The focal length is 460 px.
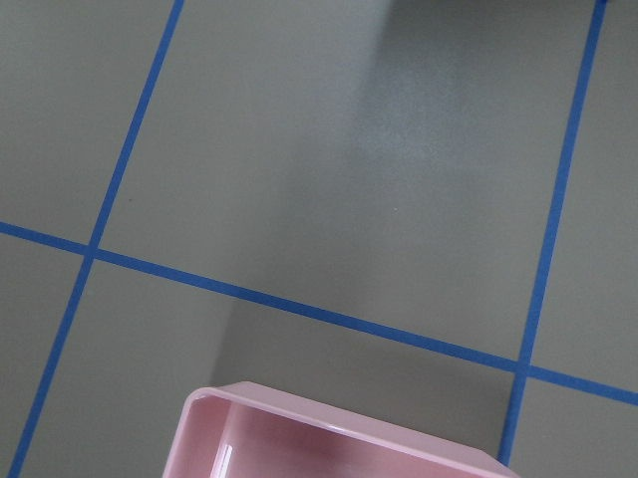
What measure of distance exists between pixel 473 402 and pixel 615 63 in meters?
0.339

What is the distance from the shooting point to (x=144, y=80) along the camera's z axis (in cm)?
45.9

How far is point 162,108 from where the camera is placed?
0.453 meters

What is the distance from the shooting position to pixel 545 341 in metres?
0.395

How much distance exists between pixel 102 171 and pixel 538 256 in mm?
414

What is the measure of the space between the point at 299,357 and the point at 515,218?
229 mm

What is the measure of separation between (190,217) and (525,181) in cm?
31.0

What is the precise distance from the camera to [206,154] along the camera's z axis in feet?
1.449

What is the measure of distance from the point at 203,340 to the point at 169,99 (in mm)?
236

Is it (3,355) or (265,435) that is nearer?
(265,435)

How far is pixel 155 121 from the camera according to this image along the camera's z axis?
0.451 m

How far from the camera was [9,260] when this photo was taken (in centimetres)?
43.9

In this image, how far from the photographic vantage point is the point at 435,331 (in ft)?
1.320

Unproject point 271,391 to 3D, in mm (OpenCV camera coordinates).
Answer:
(-40, 128, 381)

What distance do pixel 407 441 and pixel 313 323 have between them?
129 millimetres

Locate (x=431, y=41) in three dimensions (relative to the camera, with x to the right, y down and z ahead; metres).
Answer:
(0.107, -0.189, 0.444)

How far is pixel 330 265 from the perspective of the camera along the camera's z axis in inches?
16.43

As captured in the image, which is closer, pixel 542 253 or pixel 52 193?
pixel 542 253

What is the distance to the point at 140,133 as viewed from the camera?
0.450m

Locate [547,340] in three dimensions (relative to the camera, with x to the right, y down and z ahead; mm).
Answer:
(195, 88, 395)

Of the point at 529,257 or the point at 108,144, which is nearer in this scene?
the point at 529,257
